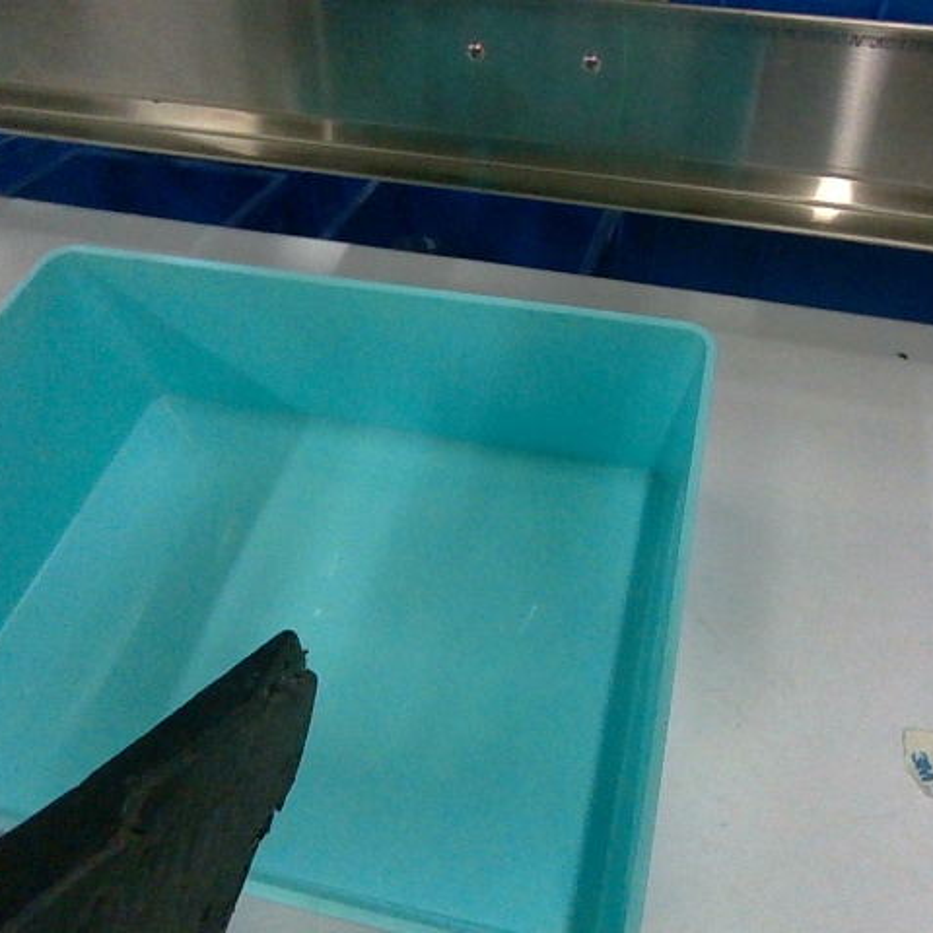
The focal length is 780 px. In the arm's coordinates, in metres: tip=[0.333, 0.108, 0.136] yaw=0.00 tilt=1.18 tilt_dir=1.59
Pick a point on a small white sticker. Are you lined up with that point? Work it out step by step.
Small white sticker: at (924, 764)
Going straight down, the gripper lands at: (612, 880)
Error right in the picture: about 0.130 m
Error up in the picture: about 0.060 m
Picture right, in the arm's axes = (cos(yaw), sin(yaw)) = (cos(0.00), sin(0.00)) = (1.000, 0.000)
Picture up, in the arm's axes = (-sin(yaw), cos(yaw)) = (0.000, 1.000)
Move = error right * picture right + error up * picture up = 0.130 * (1.000, 0.000) + 0.060 * (0.000, 1.000) = (0.130, 0.060) m
Goal = tip + move = (0.333, 0.108) + (0.130, 0.060) = (0.463, 0.168) m
Distance to move = sqrt(0.130^2 + 0.060^2) = 0.143 m
Lined up (within 0.02 m)? 0.143 >= 0.02, so no
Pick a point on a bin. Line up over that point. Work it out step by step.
Bin: at (315, 586)
Going straight down, the gripper lands at: (612, 880)
Error right in the picture: about -0.137 m
Error up in the picture: about 0.139 m
Picture right, in the arm's axes = (cos(yaw), sin(yaw)) = (cos(0.00), sin(0.00)) = (1.000, 0.000)
Picture up, in the arm's axes = (-sin(yaw), cos(yaw)) = (0.000, 1.000)
Move = error right * picture right + error up * picture up = -0.137 * (1.000, 0.000) + 0.139 * (0.000, 1.000) = (-0.137, 0.139) m
Goal = tip + move = (0.333, 0.108) + (-0.137, 0.139) = (0.196, 0.247) m
Distance to move = sqrt((-0.137)^2 + 0.139^2) = 0.195 m
Lined up before the move (within 0.02 m)? 0.195 >= 0.02, so no
